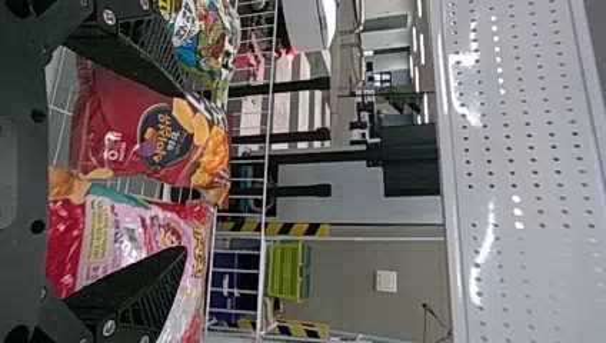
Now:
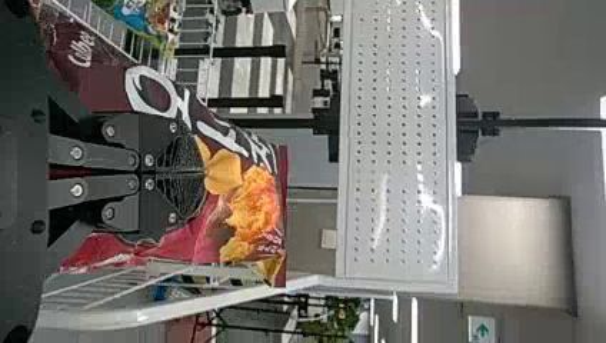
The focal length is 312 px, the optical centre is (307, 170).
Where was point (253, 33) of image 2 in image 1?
[291, 72]
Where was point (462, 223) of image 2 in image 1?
hidden
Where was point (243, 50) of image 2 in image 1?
[284, 86]
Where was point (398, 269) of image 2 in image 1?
out of view
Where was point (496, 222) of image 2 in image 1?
hidden
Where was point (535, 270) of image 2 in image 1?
out of view
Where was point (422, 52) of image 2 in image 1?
[544, 52]
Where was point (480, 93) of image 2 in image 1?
hidden
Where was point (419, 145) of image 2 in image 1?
[558, 173]
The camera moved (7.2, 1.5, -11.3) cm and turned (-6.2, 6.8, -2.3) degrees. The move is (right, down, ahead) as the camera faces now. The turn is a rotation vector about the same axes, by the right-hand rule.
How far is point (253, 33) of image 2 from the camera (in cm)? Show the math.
Same point in image 1: (291, 72)
Lens distortion: small
Corrected for the turn = (291, 72) rotated by (6.2, -6.8, 2.3) degrees = (257, 30)
Parallax in x = 257 − 253 = 4 px, too small to triangulate
Depth ≈ 383.5 cm
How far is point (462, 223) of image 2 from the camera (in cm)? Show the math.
Same point in image 1: hidden, so can't triangulate
Depth ≈ 205.4 cm
